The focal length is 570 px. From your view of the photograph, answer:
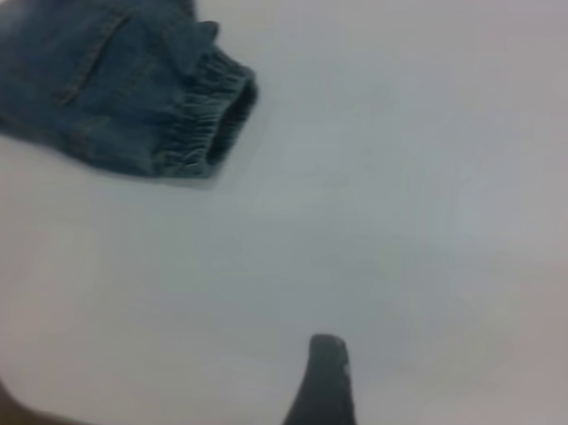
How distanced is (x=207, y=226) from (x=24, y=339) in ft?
0.529

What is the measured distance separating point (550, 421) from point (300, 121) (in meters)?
0.324

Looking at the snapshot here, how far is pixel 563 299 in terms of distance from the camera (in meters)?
0.451

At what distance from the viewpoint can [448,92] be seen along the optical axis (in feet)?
1.898

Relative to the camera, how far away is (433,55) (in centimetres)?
60.9

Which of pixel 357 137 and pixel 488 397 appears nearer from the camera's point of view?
pixel 488 397

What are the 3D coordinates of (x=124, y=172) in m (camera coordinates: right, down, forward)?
(-0.139, -0.035, 0.498)

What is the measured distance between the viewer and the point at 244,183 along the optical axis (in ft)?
1.653

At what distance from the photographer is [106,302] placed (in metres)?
0.436

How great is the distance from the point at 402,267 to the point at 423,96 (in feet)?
0.661

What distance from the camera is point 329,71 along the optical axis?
592mm

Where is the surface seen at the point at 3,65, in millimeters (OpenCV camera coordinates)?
(-258, -136, 528)

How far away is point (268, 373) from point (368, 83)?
31.6cm

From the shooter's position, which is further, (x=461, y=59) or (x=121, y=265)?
(x=461, y=59)

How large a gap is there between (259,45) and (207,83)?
12.3cm

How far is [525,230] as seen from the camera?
48.7 cm

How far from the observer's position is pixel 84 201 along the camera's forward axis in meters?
0.488

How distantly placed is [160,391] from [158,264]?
4.02 inches

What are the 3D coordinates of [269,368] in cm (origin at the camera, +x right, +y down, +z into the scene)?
(-1.0, 11.3, 41.1)

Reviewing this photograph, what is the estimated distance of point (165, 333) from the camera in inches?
16.65
